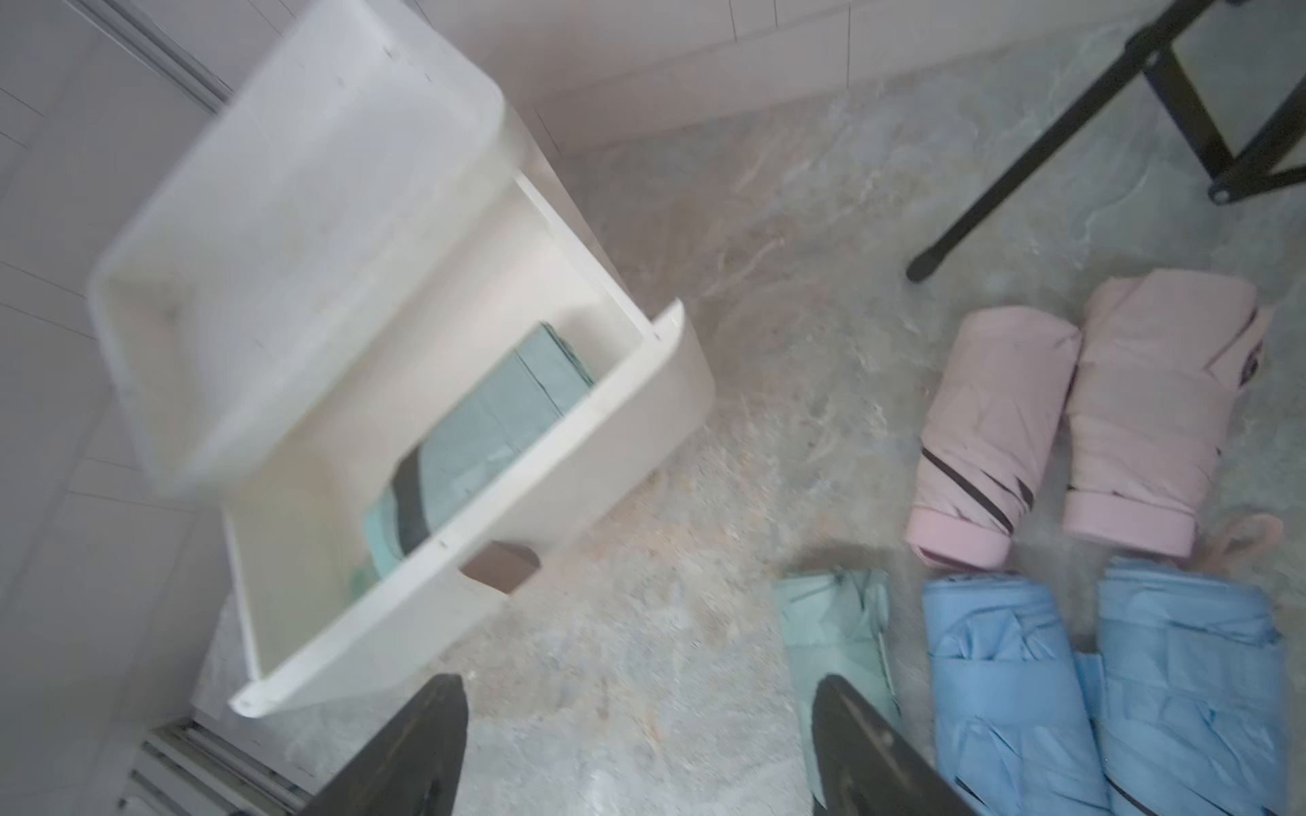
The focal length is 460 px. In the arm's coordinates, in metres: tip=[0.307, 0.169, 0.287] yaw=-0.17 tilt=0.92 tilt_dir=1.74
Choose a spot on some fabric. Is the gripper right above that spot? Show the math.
Fabric: pixel (1013, 732)
Spot straight below the gripper: (785, 650)
Error right in the picture ≈ 0.116 m
Error up in the picture ≈ -0.034 m
Picture right, in the arm's axes = (cos(yaw), sin(yaw)) = (cos(-0.17), sin(-0.17)) = (0.986, -0.169)
Picture up, in the arm's axes = (-sin(yaw), cos(yaw)) = (0.169, 0.986)
Move = error right × picture right + error up × picture up = 0.116 × (0.986, -0.169) + (-0.034) × (0.169, 0.986) = (0.109, -0.053) m
Goal = tip + move = (0.307, 0.169) + (0.109, -0.053) = (0.416, 0.116) m
Length of the move = √(0.109² + (-0.053)²) = 0.121 m
Lined up (within 0.02 m)? 0.121 ≥ 0.02, so no
